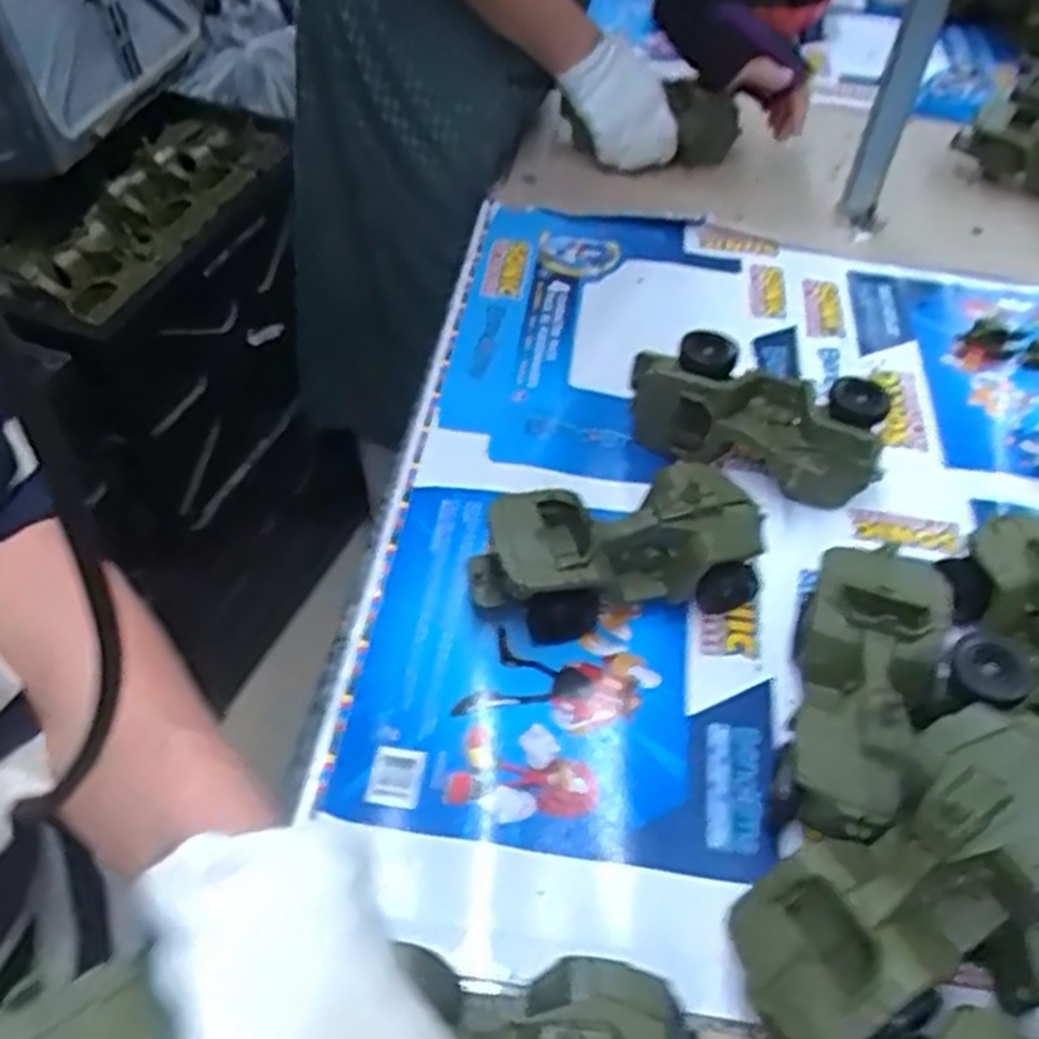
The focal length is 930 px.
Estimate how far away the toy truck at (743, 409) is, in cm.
69.2
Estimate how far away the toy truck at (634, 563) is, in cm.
60.3
